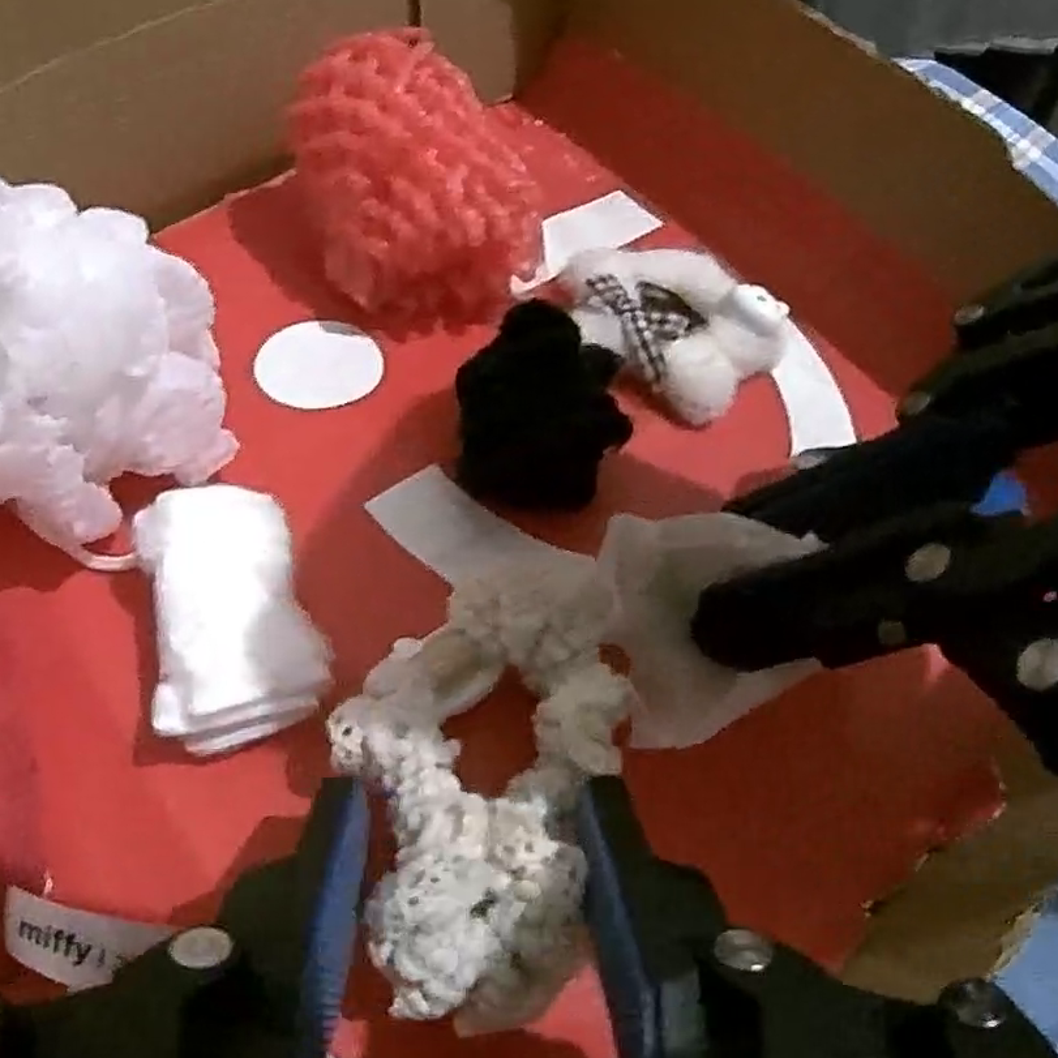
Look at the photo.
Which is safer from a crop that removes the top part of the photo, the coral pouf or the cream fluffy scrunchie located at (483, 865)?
The cream fluffy scrunchie.
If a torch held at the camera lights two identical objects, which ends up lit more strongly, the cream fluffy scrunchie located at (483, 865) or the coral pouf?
The cream fluffy scrunchie.
